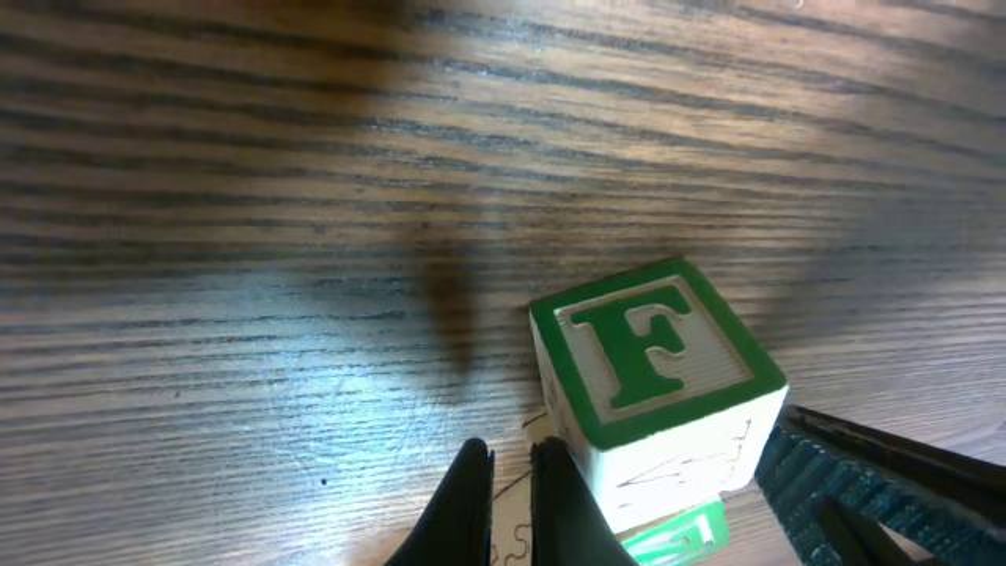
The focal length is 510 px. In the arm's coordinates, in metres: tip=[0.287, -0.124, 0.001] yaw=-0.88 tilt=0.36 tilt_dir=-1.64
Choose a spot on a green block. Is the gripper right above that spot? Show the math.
Green block: at (653, 378)
Going straight down, the gripper lands at: (484, 408)
Offset right in the image ≈ 0.021 m
Offset up in the image ≈ 0.028 m
Image right, in the arm's axes = (cos(yaw), sin(yaw)) = (cos(-0.88), sin(-0.88)) = (0.637, -0.771)
Image up, in the arm's axes = (-sin(yaw), cos(yaw)) = (0.771, 0.637)
Move = offset right × image right + offset up × image up = 0.021 × (0.637, -0.771) + 0.028 × (0.771, 0.637) = (0.035, 0.002) m
Goal = tip + move = (0.287, -0.124) + (0.035, 0.002) = (0.322, -0.122) m
Distance to move = √(0.035² + 0.002²) = 0.035 m
Lined up (within 0.02 m)? 0.035 ≥ 0.02, so no
